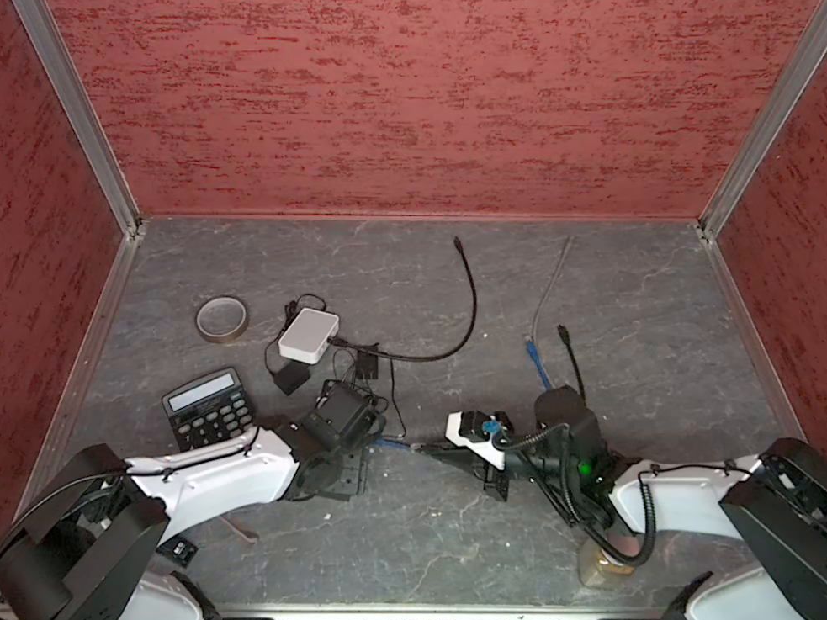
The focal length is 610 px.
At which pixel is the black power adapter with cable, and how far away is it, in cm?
(290, 378), 99.0 cm
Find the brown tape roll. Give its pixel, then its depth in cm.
(220, 318), 108.4 cm
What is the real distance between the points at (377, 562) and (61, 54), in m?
0.919
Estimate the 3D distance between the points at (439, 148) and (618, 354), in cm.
48.5
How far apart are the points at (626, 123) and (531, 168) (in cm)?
18.6
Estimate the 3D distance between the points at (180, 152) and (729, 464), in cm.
101.3
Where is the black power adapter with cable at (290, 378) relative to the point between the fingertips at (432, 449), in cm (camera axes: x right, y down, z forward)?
-22.1, -7.1, 15.5
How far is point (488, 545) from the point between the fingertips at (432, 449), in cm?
15.4
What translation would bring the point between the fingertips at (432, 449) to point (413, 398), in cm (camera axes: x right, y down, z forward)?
-2.2, -4.1, 14.7
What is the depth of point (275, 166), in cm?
117.4
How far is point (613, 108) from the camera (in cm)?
106.9
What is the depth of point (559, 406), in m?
0.713
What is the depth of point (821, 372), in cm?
96.6
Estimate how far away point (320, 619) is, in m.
0.788
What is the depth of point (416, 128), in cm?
110.5
